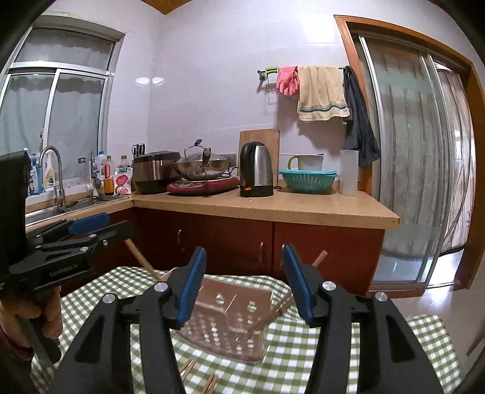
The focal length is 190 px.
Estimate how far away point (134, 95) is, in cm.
123.6
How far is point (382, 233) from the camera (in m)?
0.454
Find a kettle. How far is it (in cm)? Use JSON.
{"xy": [255, 158], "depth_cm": 72.5}
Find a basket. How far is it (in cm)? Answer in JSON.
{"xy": [314, 182], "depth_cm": 77.4}
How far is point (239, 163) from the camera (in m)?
1.153
